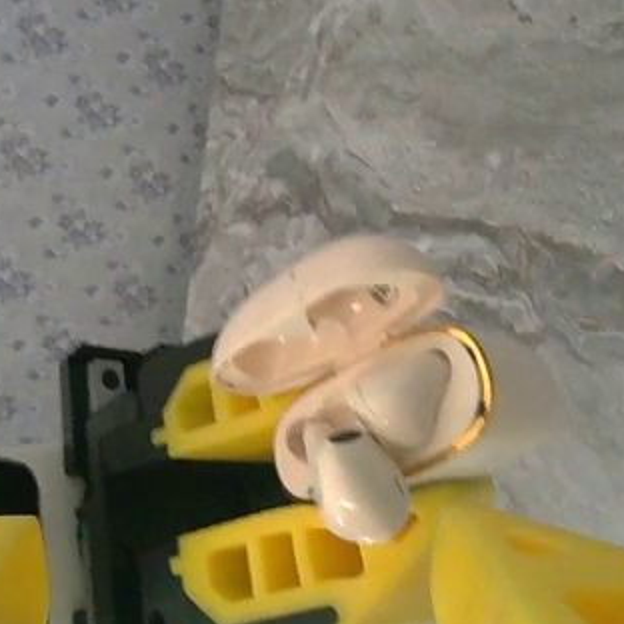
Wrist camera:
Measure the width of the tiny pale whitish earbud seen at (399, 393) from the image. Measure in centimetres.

roughly 1.7cm

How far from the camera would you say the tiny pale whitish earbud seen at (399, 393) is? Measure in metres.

Approximately 0.126m.

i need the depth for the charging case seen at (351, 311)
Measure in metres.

It's about 0.145m away.

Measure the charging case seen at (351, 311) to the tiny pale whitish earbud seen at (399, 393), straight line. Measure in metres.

~0.023m

